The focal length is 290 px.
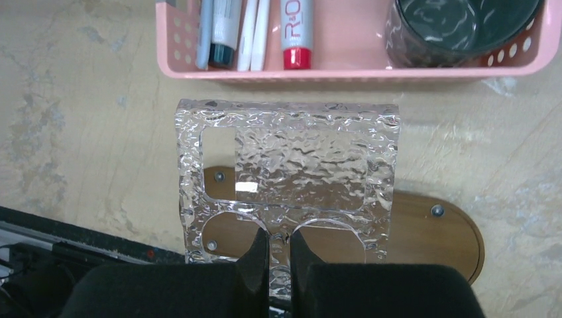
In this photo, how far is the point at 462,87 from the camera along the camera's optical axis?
10.67 inches

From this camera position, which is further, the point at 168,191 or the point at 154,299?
the point at 168,191

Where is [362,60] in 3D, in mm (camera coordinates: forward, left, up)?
(289, -77, 103)

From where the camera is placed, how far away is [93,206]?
15.37 inches

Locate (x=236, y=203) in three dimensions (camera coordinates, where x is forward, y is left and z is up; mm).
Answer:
(133, 23, -19)

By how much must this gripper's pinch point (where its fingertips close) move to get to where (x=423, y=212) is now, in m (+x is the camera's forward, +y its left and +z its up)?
(0.118, -0.130, -0.011)

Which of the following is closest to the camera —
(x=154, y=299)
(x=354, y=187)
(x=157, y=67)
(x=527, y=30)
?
(x=154, y=299)

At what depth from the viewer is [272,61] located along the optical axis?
1.021 feet

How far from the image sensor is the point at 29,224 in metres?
0.425

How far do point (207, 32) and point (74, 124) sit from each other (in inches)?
9.61

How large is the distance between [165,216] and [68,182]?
159mm

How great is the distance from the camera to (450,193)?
282mm

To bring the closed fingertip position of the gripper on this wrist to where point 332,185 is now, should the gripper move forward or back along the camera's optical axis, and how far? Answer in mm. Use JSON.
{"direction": "back", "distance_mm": 21}

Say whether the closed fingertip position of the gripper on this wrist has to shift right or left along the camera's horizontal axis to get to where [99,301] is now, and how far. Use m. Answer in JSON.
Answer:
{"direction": "left", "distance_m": 0.018}

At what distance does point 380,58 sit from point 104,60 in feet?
1.100

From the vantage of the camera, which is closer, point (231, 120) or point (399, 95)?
point (231, 120)

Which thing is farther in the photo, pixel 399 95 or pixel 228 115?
pixel 399 95

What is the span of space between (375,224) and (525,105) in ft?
0.783

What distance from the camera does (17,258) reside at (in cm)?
41.9

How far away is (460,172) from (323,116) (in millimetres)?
225

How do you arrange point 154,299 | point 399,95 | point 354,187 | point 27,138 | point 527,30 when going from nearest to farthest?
point 154,299, point 354,187, point 527,30, point 399,95, point 27,138

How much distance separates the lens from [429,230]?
265 millimetres

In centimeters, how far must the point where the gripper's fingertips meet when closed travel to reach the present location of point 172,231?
26.5

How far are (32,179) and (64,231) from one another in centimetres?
8.8

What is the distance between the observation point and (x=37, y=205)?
415 millimetres

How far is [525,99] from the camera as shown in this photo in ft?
0.852

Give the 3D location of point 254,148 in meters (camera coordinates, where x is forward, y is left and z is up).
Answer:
(0.126, 0.014, 0.006)
